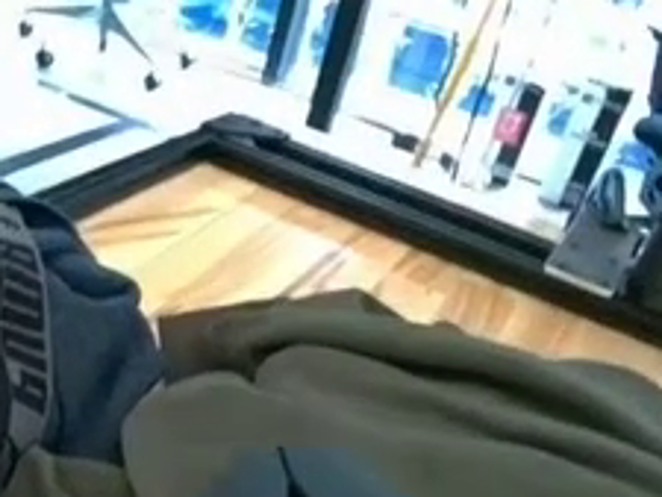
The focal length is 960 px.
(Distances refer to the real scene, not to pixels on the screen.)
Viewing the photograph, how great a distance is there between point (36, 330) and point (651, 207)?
49.6cm

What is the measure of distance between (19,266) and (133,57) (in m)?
3.476

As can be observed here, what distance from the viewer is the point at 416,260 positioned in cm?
74.1

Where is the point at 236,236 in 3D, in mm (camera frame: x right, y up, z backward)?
(-70, 8, -687)

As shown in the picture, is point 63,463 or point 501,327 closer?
point 63,463

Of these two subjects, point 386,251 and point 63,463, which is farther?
point 386,251

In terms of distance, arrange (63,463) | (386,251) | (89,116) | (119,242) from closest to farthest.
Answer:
(63,463) → (119,242) → (386,251) → (89,116)

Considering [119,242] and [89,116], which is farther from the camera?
[89,116]

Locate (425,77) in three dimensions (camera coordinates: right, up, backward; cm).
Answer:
(32.6, 62.3, -368.9)

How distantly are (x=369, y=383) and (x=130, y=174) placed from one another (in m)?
0.381

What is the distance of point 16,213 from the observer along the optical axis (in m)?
0.414

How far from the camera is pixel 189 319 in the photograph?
47.2cm

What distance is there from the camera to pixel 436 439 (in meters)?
0.346

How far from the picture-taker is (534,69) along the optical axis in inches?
143.80

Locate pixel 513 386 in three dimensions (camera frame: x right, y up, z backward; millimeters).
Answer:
(70, -55, -388)

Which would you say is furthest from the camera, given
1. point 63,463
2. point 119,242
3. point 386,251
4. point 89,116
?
point 89,116

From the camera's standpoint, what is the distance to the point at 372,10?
7.685ft

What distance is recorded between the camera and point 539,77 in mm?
3658

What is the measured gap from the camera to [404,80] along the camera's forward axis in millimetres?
3709

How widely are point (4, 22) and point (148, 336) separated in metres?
3.417

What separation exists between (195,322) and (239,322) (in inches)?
1.56

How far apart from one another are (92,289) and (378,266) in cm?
33.6

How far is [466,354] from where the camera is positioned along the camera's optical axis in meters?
0.394
